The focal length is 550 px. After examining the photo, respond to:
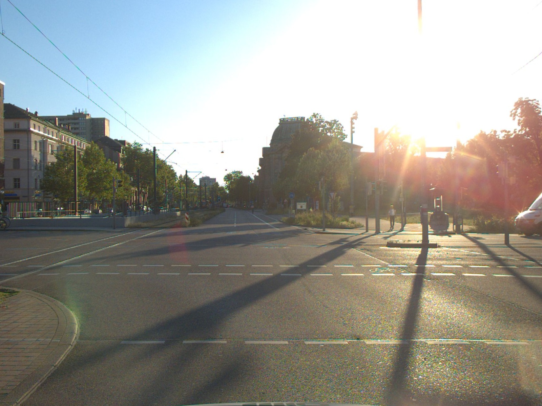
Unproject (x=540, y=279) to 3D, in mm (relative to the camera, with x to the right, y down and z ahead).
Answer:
(5764, 1570, 11853)

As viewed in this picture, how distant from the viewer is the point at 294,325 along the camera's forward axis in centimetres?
702

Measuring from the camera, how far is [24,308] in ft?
26.4

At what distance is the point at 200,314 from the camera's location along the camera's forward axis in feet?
25.4

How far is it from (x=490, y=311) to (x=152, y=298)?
17.4ft

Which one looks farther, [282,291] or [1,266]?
[1,266]

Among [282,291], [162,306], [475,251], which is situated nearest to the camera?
[162,306]

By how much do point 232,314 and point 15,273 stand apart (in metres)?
7.19

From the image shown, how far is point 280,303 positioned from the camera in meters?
8.70

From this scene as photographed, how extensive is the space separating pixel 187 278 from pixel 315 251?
7732 millimetres

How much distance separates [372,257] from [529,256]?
482cm

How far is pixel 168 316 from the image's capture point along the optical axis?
756 centimetres

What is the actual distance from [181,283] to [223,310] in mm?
2887

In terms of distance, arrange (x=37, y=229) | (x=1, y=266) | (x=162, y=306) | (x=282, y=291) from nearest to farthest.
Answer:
1. (x=162, y=306)
2. (x=282, y=291)
3. (x=1, y=266)
4. (x=37, y=229)

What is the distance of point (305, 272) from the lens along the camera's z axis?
1276 cm

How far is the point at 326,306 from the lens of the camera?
8.52 meters

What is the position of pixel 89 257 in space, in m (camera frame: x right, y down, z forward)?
(-5.52, 1.59, 16.54)

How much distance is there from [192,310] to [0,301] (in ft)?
10.7

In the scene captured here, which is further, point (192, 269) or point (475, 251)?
point (475, 251)

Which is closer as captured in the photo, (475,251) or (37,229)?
(475,251)

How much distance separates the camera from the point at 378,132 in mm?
35028

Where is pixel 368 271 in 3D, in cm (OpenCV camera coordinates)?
(228, 154, 1295)

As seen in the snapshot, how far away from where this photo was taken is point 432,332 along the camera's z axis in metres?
6.82
